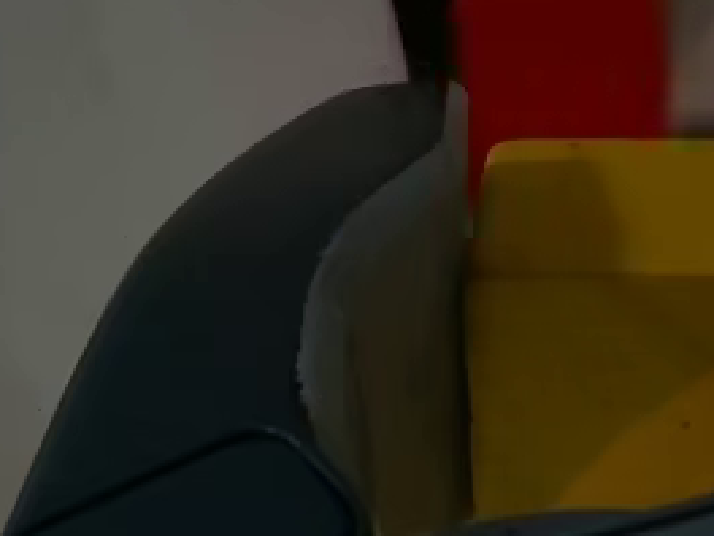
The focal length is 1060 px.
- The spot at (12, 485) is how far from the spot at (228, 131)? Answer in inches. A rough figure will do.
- 6 in
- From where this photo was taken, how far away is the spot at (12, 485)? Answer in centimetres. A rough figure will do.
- 36 cm
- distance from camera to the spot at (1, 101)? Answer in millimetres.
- 288 mm
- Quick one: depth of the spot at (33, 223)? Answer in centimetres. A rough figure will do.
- 30 cm
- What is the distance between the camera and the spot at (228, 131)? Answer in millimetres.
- 277 mm
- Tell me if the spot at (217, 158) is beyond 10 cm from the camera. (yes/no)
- Yes
